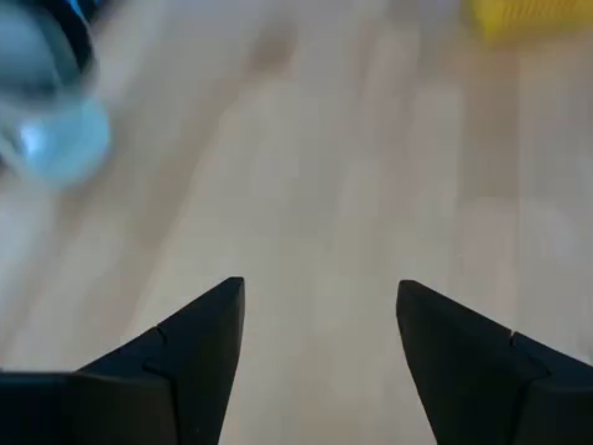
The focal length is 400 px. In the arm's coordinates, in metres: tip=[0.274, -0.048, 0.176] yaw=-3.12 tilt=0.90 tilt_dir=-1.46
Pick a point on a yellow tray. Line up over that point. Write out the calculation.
Yellow tray: at (510, 19)
Where the gripper would land: (331, 398)
Gap right in the image ≈ 0.198 m
Gap up in the image ≈ 0.335 m
Image right, in the arm's axes = (cos(yaw), sin(yaw)) = (cos(-3.12), sin(-3.12)) = (-1.000, -0.022)
Image up, in the arm's axes = (-sin(yaw), cos(yaw)) = (0.022, -1.000)
Move = gap right × image right + gap up × image up = 0.198 × (-1.000, -0.022) + 0.335 × (0.022, -1.000) = (-0.191, -0.339) m
Target = tip + move = (0.274, -0.048) + (-0.191, -0.339) = (0.083, -0.387) m
Length of the move = √((-0.191)² + (-0.339)²) = 0.389 m
Already lined up (within 0.02 m)? 0.389 ≥ 0.02, so no
